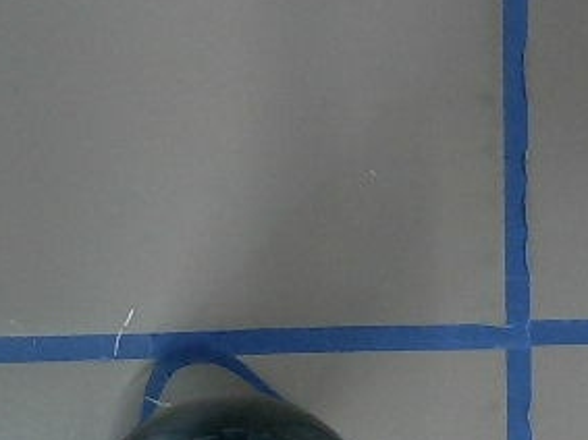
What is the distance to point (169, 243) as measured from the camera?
1.201ft

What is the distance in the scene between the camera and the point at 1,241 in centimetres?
35.7

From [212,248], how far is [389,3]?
0.117 metres

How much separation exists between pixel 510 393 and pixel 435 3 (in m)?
0.155

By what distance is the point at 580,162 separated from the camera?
0.390 meters

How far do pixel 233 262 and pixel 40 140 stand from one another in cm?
8.8

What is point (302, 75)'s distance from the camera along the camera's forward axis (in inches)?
14.79

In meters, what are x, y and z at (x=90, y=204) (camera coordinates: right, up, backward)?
(-0.078, 0.006, -0.362)

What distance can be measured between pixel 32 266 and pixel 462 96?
0.587 ft

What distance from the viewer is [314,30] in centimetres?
37.7

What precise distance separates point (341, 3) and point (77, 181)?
123mm

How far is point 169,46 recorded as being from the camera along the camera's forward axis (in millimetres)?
369

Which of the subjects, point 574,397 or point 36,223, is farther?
point 574,397

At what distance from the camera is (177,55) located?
14.53 inches

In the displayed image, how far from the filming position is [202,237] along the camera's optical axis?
0.368 meters

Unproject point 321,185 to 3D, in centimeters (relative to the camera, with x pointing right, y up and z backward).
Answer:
(1.0, 1.3, -37.5)

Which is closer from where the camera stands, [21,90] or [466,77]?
[21,90]

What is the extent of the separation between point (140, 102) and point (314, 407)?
0.136 metres

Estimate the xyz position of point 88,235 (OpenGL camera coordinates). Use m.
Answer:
(-0.079, -0.006, -0.362)

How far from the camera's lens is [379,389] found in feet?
1.233
